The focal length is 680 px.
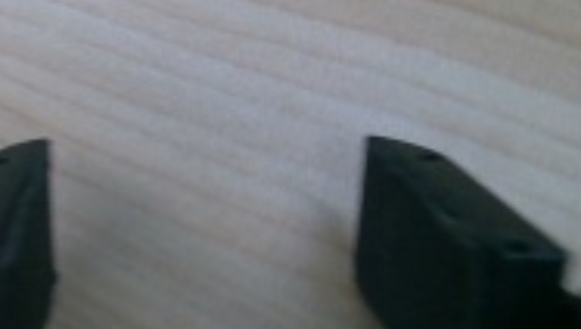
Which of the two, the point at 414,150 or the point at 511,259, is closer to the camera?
the point at 511,259

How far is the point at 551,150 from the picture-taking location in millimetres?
130

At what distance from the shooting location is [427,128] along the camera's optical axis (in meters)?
0.13

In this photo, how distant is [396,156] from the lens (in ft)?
0.29

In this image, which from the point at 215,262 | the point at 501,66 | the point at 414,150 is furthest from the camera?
the point at 501,66

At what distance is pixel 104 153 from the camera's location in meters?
0.12

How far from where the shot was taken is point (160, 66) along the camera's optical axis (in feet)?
0.40

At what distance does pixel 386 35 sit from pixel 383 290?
0.193 feet

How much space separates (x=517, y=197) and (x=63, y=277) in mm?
78

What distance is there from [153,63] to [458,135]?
0.06m

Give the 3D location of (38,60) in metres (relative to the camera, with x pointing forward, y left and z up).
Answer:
(0.119, 0.046, 0.019)

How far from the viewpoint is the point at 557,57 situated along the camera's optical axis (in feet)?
0.45

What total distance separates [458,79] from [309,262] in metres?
0.04

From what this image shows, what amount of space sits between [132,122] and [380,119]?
0.04 m

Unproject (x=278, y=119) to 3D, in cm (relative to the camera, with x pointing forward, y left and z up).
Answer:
(12.3, 0.3, 0.8)

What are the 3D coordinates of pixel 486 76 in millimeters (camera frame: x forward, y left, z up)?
(133, -35, 16)

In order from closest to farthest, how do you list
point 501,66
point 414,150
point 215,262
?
point 414,150 < point 215,262 < point 501,66

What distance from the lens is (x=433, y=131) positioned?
12.7 centimetres

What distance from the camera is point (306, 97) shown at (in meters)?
0.12

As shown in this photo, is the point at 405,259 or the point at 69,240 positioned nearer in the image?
the point at 405,259

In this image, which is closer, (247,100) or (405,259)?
(405,259)

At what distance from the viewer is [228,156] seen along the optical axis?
0.389ft

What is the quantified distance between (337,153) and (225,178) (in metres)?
0.02
